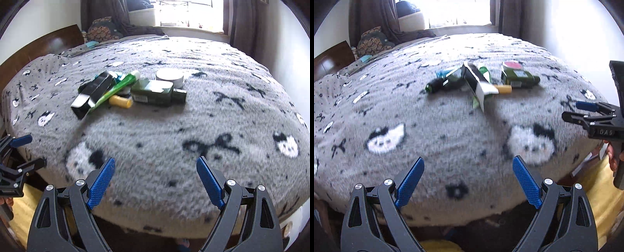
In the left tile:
Query: I want to know how far the dark green flask at 155,91 is from the camera.
Result: The dark green flask at 155,91 is at a depth of 8 inches.
Query: From where this photo was taken, how far away is the small yellow bottle at 121,102?
Result: Seen from the camera, the small yellow bottle at 121,102 lies at a depth of 9 inches.
Query: Find the depth of the round tin at 170,77.
Result: Measured from the camera, the round tin at 170,77 is 10 inches away.
Query: Calculate the distance from the dark green flask at 155,91 to the small yellow bottle at 121,102.
Result: The dark green flask at 155,91 and the small yellow bottle at 121,102 sit about 3 inches from each other.
Query: How far off is the green tube at 116,87 from whoever took this picture?
Result: Looking through the camera, the green tube at 116,87 is about 10 inches away.
Query: I'm checking: point 71,99 further than 20 inches from the camera? Reply YES or NO.
Result: NO
